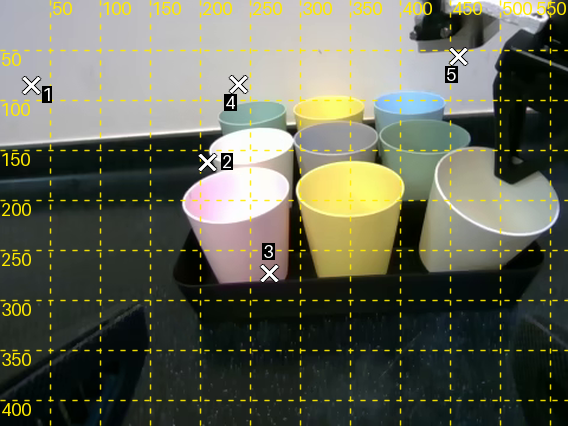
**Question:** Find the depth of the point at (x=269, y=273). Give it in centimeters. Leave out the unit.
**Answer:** 27.8

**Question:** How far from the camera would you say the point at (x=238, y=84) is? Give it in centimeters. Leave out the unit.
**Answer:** 46.6

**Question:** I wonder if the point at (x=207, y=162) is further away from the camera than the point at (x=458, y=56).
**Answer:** Yep

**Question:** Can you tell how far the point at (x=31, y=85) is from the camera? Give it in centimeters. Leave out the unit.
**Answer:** 48.3

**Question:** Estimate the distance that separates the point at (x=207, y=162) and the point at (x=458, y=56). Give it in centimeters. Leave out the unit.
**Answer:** 33.3

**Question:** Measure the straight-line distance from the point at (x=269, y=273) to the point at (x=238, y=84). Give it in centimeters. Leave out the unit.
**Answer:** 27.7

